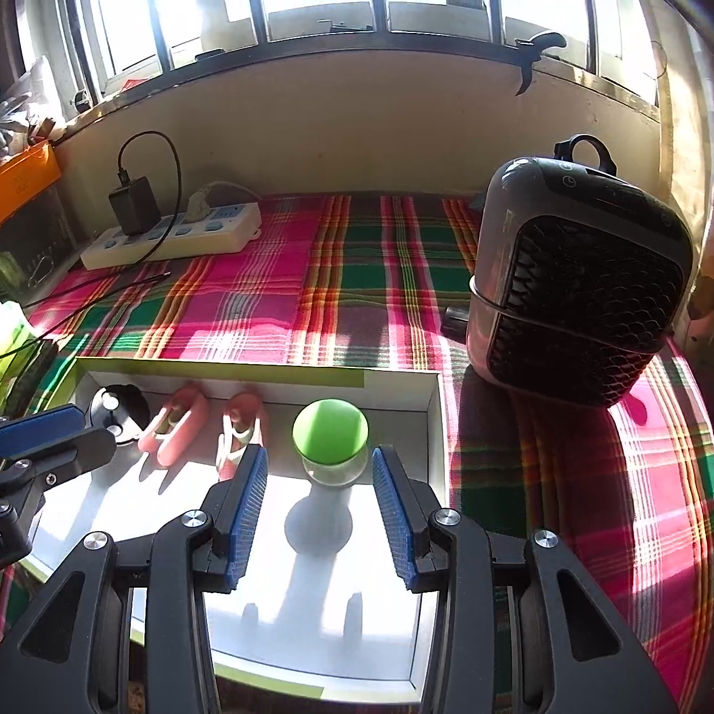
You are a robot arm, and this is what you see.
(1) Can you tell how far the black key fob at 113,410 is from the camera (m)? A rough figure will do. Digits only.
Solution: 0.19
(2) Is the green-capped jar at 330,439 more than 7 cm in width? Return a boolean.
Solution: False
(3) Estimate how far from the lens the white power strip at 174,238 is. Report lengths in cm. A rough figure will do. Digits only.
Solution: 33
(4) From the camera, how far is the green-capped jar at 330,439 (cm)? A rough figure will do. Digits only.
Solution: 15
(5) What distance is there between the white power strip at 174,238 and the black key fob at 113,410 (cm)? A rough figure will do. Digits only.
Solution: 22
